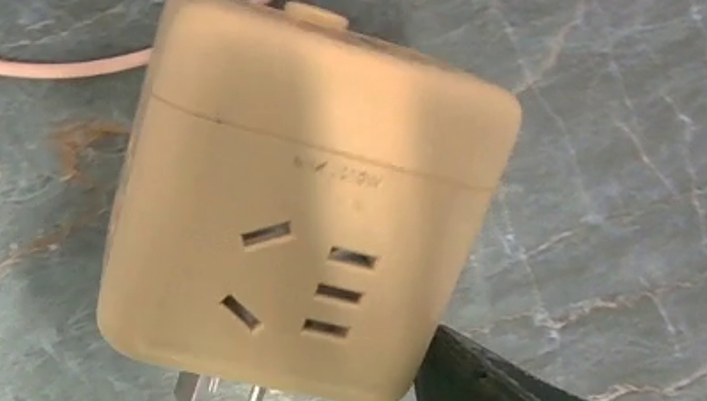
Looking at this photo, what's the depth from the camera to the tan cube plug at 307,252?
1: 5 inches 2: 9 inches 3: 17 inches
1: 5 inches
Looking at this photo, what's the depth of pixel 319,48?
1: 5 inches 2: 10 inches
1: 5 inches
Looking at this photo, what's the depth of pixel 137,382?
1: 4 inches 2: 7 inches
2: 7 inches
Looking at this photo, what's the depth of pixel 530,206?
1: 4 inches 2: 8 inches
2: 8 inches
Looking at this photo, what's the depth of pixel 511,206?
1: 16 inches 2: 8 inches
2: 8 inches
